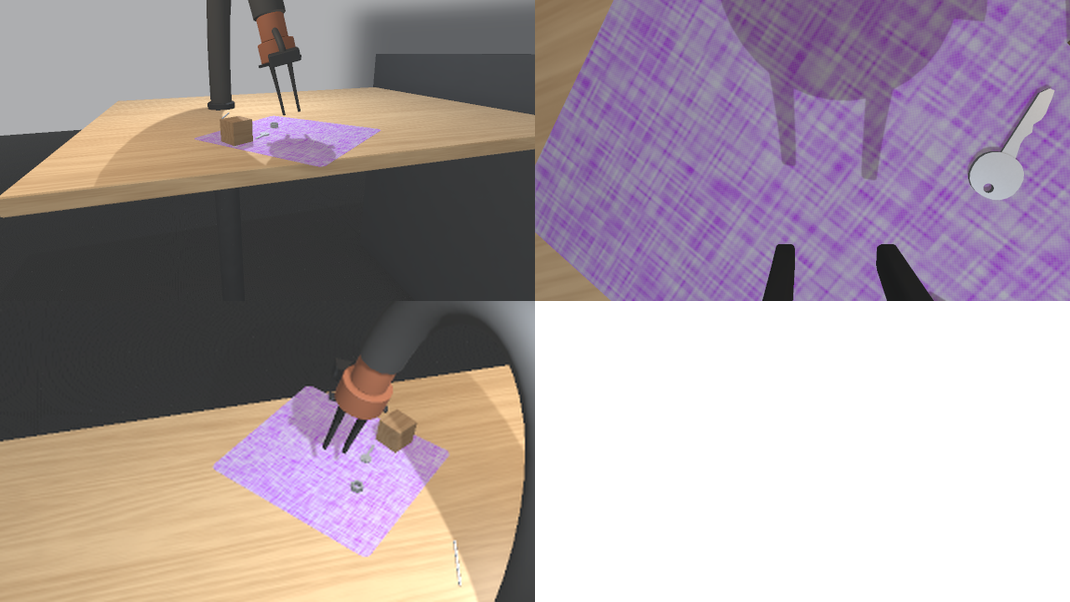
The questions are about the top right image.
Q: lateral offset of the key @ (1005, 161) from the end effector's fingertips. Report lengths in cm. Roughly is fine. right 7
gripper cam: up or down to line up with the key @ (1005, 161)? up
